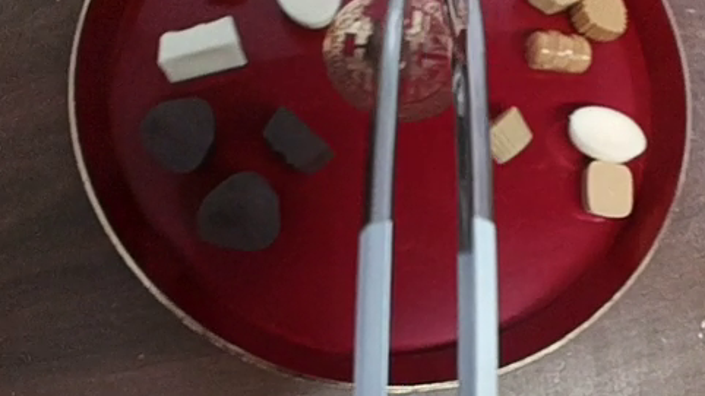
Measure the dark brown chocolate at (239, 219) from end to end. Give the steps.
Real size ~ 3.0 cm
Edges: (239, 173), (239, 249)
Size in the image = 249 - 173 = 76 px
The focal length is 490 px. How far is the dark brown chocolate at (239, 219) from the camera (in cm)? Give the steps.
Distance from the camera = focal length * real size / size in the image = 490 * 3.0 / 76 = 19.3 cm
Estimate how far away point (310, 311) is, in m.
0.208
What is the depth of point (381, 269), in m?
0.078
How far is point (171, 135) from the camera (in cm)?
18.4
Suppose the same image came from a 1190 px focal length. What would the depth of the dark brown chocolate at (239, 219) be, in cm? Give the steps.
Distance from the camera = focal length * real size / size in the image = 1190 * 3.0 / 76 = 47.0 cm
